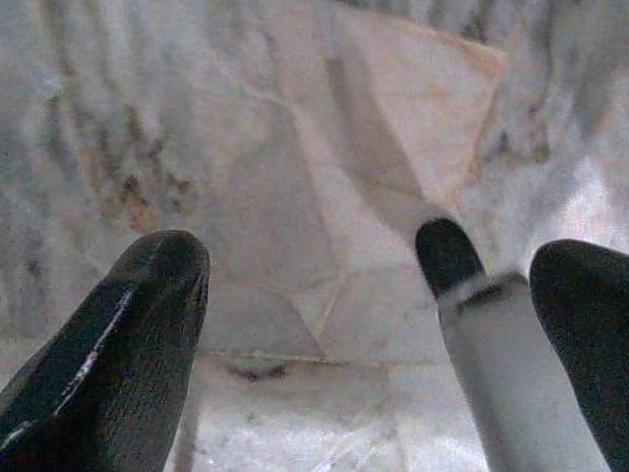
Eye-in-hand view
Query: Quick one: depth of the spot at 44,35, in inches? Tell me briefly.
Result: From where the picture was taken, the spot at 44,35 is about 28.8 in away.
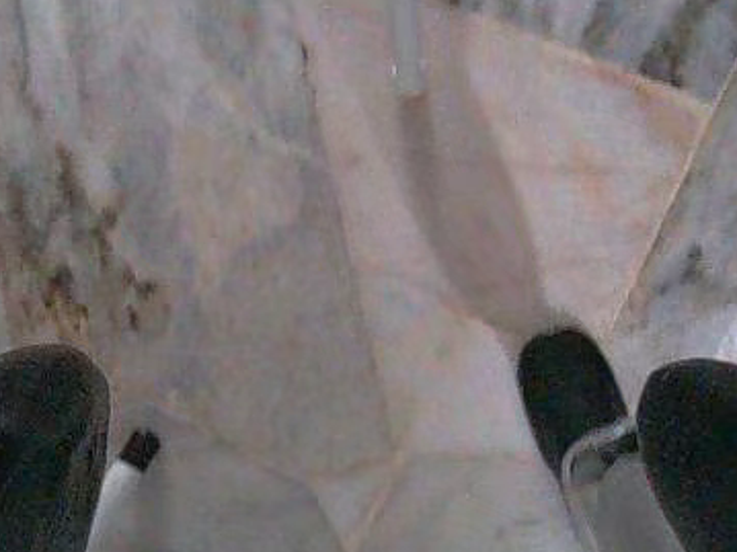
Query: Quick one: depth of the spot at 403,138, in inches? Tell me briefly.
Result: From where the picture was taken, the spot at 403,138 is about 25.7 in away.
